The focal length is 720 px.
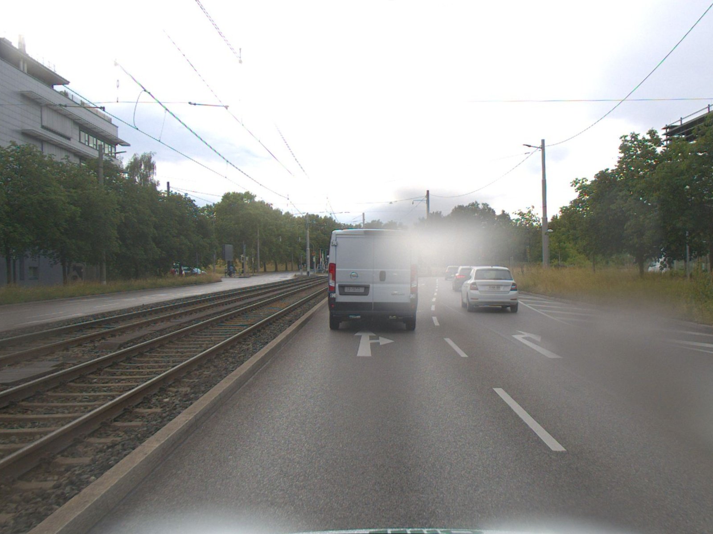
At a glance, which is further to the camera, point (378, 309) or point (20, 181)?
point (20, 181)

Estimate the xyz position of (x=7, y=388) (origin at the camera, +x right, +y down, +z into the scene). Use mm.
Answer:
(-4369, 1456, 9236)

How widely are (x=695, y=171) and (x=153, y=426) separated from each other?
2225cm

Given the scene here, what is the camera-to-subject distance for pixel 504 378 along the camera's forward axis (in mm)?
9696

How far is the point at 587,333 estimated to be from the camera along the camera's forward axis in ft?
52.3

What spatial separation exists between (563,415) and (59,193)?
47.3 meters

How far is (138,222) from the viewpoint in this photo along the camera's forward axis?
64.6 meters

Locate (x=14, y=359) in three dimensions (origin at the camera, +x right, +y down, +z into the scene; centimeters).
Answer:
(-561, 145, 1207)

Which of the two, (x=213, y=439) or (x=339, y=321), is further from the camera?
(x=339, y=321)

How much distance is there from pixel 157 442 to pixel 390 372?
194 inches

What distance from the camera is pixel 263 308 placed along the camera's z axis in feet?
85.2

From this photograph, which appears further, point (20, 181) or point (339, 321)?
point (20, 181)

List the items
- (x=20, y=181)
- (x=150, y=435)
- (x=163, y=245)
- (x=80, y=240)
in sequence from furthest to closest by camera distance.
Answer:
1. (x=163, y=245)
2. (x=80, y=240)
3. (x=20, y=181)
4. (x=150, y=435)

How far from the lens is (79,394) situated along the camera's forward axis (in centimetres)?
891

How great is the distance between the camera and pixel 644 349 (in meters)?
12.9

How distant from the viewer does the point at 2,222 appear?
1792 inches

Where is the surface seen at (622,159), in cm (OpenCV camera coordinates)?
(1290, -499, 3436)

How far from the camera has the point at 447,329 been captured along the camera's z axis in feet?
55.0

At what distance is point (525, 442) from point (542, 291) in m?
29.7

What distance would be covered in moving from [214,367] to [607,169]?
95.7 feet

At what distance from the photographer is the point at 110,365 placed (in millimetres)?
11465

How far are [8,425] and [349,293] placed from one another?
8721mm

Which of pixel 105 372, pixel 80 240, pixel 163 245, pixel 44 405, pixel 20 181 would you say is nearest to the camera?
pixel 44 405
